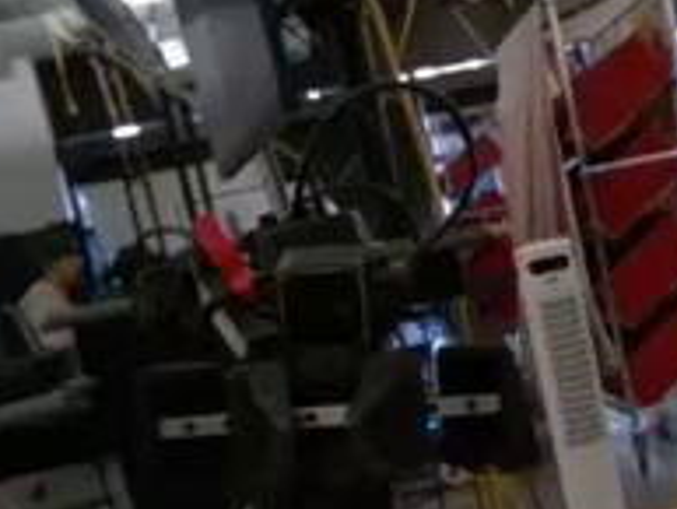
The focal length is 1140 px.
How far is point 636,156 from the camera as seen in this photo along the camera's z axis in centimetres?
433.0

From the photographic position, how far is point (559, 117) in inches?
171.03

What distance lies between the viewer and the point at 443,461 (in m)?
0.597

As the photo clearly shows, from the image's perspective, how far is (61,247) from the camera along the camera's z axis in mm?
5279

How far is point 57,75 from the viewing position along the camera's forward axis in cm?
537.5

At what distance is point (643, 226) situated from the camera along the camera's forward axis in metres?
4.377

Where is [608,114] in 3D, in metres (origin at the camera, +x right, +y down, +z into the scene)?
(1.036, -0.533, 4.348)

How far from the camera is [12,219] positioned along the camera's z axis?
5.367m

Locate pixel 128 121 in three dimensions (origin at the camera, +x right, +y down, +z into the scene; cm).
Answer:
(-89.3, -56.5, 530.0)

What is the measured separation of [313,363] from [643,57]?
401.5 centimetres

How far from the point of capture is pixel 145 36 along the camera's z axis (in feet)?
15.580

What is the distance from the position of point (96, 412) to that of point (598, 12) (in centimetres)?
373.4

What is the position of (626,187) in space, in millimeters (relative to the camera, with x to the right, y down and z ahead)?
(1111, -257, 4350)

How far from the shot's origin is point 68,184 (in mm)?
5273
